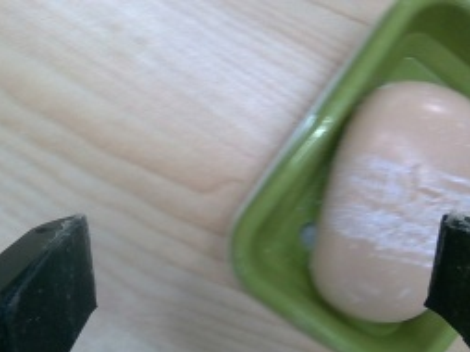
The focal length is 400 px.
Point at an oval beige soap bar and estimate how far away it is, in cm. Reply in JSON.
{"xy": [413, 154], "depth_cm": 14.1}
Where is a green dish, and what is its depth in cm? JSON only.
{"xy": [443, 41], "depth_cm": 15.8}
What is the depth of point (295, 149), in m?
0.135
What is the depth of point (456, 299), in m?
0.087
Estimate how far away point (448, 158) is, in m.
0.143
